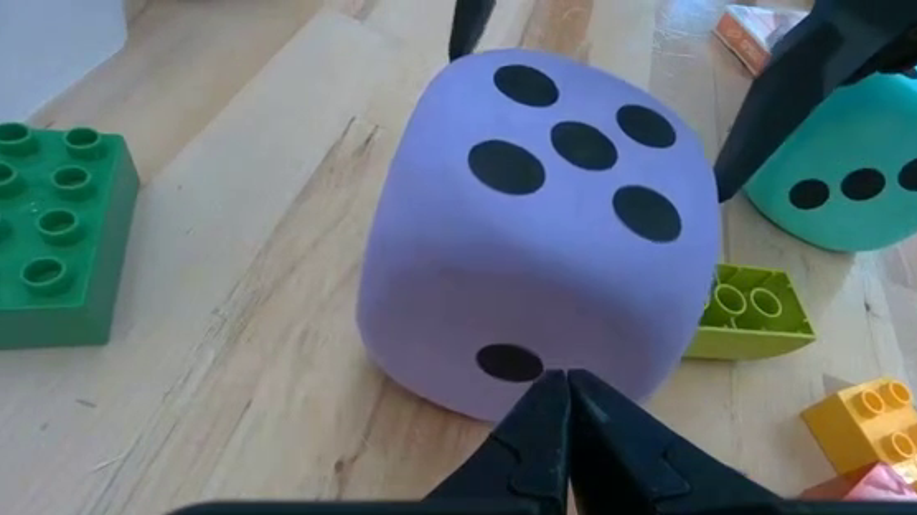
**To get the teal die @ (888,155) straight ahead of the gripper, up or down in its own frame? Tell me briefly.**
Move the gripper up.

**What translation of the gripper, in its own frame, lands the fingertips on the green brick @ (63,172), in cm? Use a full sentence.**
Measured from the fingertips in the gripper frame, the green brick @ (63,172) lies 13.9 centimetres to the left, 3.9 centimetres up and 5.4 centimetres forward.

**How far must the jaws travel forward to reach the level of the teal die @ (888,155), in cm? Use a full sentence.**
Measured along the approach axis, the fingertips are short of the teal die @ (888,155) by 13.4 centimetres.

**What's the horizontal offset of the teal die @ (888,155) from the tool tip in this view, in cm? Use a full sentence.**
The left-right offset of the teal die @ (888,155) with respect to the end effector is 14.3 centimetres to the right.

